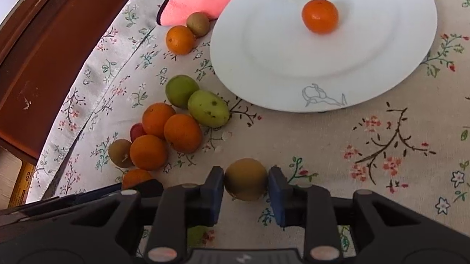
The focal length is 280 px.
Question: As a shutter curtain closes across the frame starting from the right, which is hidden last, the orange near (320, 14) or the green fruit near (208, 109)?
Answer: The green fruit

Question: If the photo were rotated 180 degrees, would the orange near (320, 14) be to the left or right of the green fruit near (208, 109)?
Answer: Left

